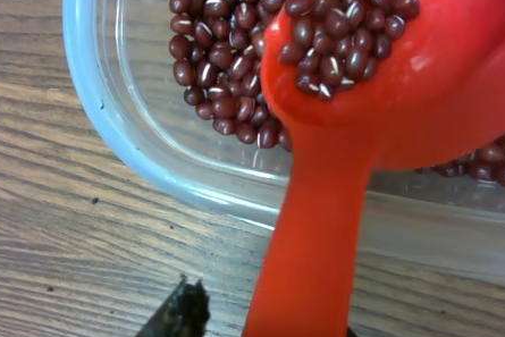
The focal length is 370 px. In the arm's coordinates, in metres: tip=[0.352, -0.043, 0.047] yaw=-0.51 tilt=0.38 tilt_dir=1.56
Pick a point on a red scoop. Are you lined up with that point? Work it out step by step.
Red scoop: at (304, 250)
Going straight down, the gripper lands at: (281, 243)
Error right in the image ≈ 0.014 m
Error up in the image ≈ 0.024 m
Image right, in the arm's axes = (cos(yaw), sin(yaw)) = (cos(-0.51), sin(-0.51)) = (0.873, -0.488)
Image up, in the arm's axes = (-sin(yaw), cos(yaw)) = (0.488, 0.873)
Move = error right × image right + error up × image up = 0.014 × (0.873, -0.488) + 0.024 × (0.488, 0.873) = (0.024, 0.014) m
New position = tip + move = (0.352, -0.043) + (0.024, 0.014) = (0.376, -0.029) m
Length of the move = √(0.024² + 0.014²) = 0.028 m
Lined up (within 0.02 m)? 0.028 ≥ 0.02, so no
